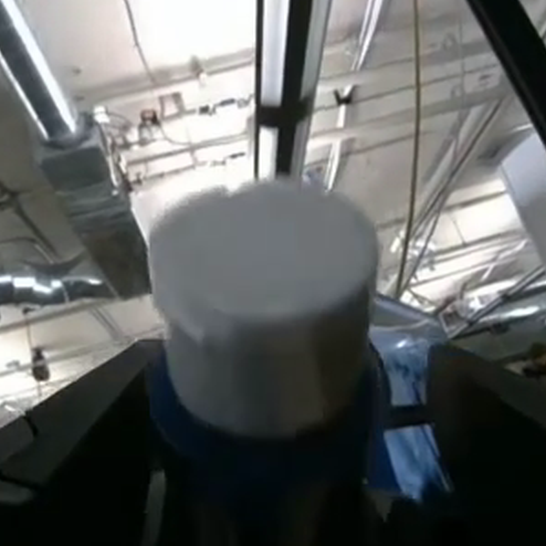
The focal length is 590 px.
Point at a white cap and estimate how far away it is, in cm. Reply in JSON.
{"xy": [263, 251], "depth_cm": 7.2}
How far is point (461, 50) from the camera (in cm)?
324.6
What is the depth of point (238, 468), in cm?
8.3
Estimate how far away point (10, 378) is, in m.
4.68
